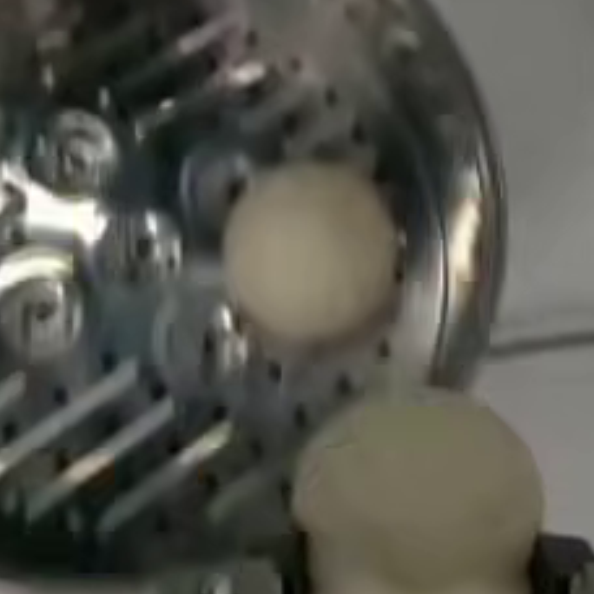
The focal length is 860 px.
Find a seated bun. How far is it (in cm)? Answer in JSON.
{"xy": [306, 256], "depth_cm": 35.8}
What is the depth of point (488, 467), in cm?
22.8
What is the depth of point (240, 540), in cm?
36.8
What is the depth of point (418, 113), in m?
0.374
